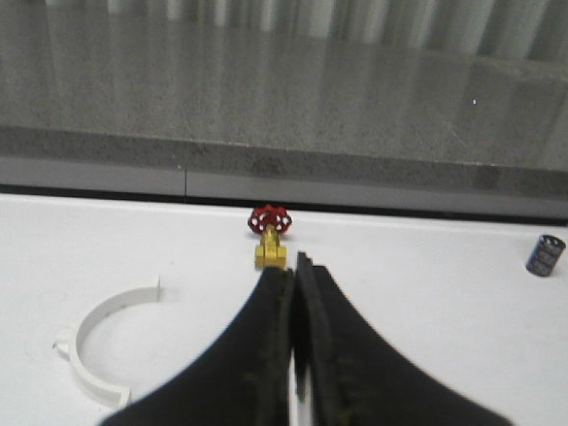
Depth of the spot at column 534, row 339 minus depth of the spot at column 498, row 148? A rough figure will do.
about -15 centimetres
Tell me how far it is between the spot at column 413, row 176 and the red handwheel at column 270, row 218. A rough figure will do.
about 19 centimetres
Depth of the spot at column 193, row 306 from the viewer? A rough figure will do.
about 48 centimetres
